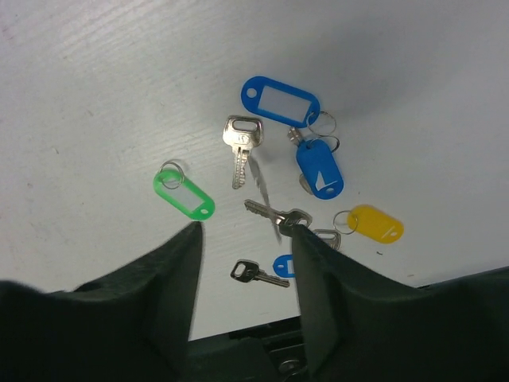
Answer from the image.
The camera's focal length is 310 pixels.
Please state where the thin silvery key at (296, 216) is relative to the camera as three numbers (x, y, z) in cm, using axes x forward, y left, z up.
23.4, -3.2, -2.0

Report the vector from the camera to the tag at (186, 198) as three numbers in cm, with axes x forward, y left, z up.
22.4, 4.7, -0.6

